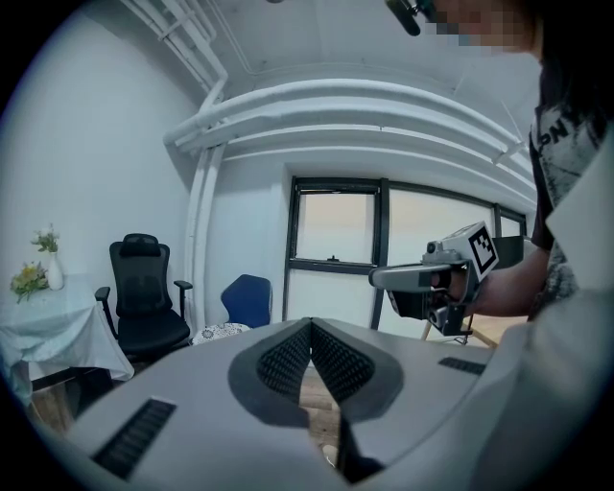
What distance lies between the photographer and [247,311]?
38.35 inches

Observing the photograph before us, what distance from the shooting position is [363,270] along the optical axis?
1.331 m

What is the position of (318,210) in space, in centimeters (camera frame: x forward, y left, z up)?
(148.5, -12.3, 37.8)

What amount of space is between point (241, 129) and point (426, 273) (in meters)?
1.450

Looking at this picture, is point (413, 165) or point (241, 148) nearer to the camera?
point (413, 165)

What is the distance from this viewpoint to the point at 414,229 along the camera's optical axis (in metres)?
1.264

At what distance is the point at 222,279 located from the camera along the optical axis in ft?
4.275

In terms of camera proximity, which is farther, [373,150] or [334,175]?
[334,175]

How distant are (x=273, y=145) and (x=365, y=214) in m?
1.143

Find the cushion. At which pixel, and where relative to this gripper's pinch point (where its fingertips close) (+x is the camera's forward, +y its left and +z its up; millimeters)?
(222,332), offset (709, 588, -533)

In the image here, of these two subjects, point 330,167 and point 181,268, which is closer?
point 330,167

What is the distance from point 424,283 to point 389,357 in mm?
157

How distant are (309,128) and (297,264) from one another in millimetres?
1256

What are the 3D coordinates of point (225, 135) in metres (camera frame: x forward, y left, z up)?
(0.977, 0.706, 0.965)

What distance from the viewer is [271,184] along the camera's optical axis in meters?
1.216

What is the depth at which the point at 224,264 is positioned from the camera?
4.258ft

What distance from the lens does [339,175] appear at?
1.370m

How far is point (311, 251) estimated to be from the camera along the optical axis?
149.5 cm
